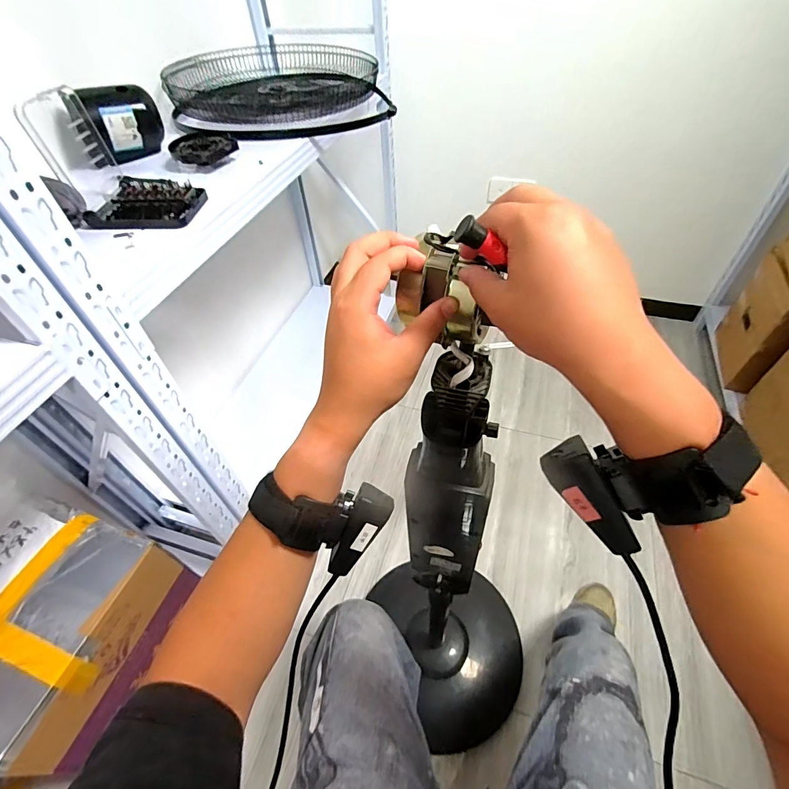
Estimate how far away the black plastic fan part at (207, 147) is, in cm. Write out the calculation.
Endpoints: (169, 144), (238, 149)
Physical size ≈ 13.5 cm
Size in pixels = √((238 - 169)² + (149 - 144)²) = 69 px
Focal length ≈ 410 px
Depth = focal length × physical size / size in pixels = 410 × 13.5 / 69 = 80.2 cm
